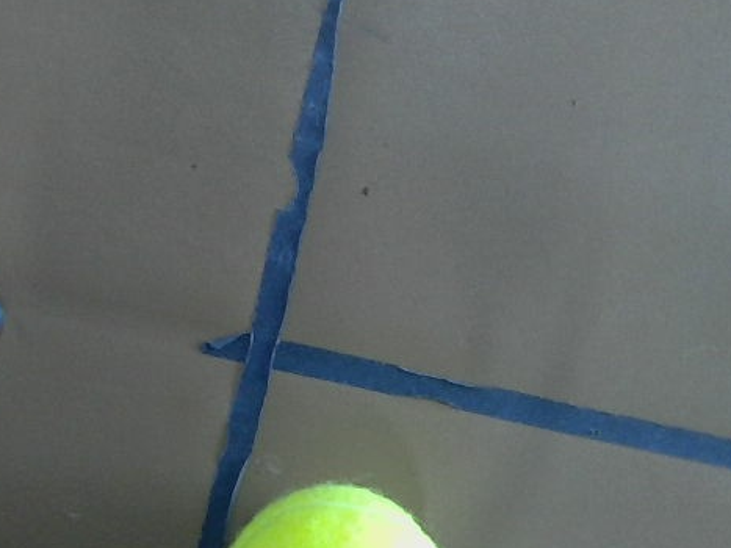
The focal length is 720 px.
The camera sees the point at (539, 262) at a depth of 240 mm.
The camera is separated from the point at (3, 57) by 221 mm.
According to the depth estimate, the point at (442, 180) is 236 mm from the camera.
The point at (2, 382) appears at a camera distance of 224 mm.
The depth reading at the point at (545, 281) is 241 mm.
